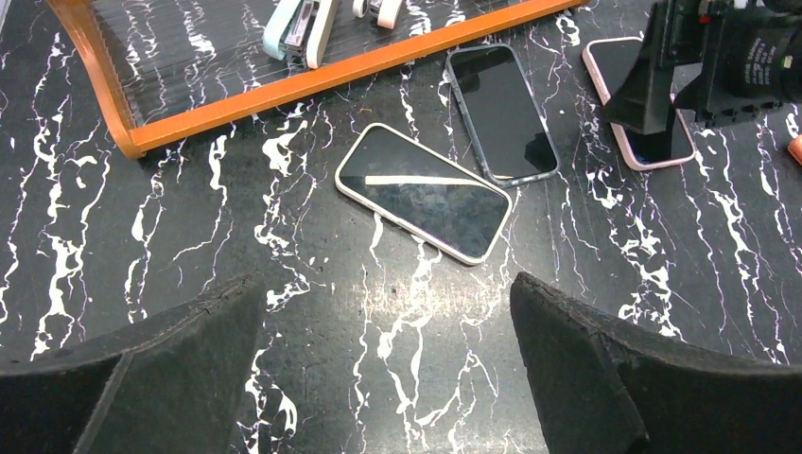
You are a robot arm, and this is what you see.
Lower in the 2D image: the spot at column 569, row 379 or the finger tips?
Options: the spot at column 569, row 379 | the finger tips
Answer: the spot at column 569, row 379
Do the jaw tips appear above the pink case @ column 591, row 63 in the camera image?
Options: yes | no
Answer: no
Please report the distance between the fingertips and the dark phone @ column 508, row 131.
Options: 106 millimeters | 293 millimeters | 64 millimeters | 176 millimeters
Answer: 293 millimeters
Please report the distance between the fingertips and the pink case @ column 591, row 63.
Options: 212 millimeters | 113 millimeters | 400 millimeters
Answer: 400 millimeters
